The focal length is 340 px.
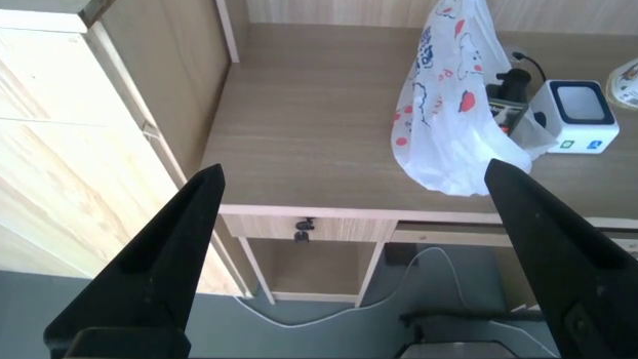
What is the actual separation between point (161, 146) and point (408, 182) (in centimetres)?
36.1

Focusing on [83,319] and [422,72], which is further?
[422,72]

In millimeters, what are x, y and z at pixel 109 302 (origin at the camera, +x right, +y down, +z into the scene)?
(-46, 27, 73)

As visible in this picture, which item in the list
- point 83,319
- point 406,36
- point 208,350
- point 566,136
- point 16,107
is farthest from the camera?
point 208,350

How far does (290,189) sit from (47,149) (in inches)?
13.65

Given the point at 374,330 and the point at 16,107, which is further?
the point at 374,330

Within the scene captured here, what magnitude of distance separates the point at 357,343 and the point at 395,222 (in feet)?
2.114

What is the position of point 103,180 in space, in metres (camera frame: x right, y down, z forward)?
(-0.340, 0.001, 0.535)

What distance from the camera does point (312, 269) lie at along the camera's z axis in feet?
3.441

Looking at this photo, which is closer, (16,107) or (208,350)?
(16,107)

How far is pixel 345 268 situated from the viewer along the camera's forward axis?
105.4cm

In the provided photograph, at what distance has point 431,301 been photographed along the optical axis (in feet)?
3.607

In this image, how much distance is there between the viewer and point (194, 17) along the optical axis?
52.8 centimetres

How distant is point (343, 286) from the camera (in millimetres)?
1021

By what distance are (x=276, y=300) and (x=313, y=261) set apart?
0.574ft

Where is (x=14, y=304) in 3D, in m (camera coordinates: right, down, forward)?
(-1.010, 0.414, 1.126)

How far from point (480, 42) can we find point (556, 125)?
0.618ft

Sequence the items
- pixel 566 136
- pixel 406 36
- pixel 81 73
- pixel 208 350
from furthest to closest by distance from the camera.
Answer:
pixel 208 350 > pixel 406 36 > pixel 566 136 > pixel 81 73

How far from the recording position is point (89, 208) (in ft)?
2.053

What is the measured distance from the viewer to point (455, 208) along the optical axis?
1.611 ft

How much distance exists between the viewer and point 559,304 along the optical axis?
89 millimetres

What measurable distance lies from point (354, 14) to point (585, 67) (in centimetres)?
48.4

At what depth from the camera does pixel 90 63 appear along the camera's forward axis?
34.7 centimetres
